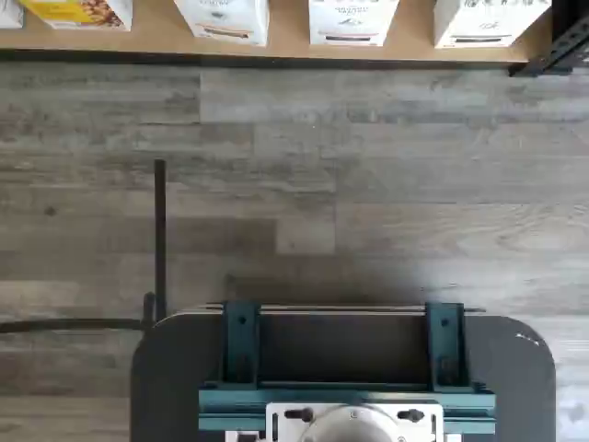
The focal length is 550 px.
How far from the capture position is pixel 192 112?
997mm

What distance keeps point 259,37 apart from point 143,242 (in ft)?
1.343

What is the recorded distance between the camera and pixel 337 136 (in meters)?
0.989

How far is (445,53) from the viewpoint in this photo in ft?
3.005

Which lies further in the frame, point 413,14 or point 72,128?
point 72,128

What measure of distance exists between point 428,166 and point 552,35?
0.937ft

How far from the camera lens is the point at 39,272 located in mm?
1004

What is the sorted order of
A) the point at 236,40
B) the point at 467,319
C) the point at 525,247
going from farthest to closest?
the point at 525,247
the point at 236,40
the point at 467,319

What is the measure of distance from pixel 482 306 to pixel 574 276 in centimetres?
16.8

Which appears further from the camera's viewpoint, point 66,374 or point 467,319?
point 66,374

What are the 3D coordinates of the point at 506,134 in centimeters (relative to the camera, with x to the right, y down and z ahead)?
(36.0, -16.9, 98.3)

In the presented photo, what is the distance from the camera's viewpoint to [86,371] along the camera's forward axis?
100.1 cm

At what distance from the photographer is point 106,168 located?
100.0 centimetres

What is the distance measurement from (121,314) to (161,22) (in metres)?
0.508

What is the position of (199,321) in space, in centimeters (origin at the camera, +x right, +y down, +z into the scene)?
(-12.3, 10.8, 66.4)

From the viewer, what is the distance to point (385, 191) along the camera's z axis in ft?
3.231

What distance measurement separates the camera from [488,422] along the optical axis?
0.591 metres

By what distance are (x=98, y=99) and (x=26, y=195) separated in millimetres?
216

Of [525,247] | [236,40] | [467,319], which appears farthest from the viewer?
[525,247]

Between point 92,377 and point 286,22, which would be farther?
point 92,377

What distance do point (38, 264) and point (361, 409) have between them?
0.701m

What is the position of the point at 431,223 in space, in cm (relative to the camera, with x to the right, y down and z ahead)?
(22.8, -1.4, 98.3)

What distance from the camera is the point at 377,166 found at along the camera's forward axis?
3.235ft
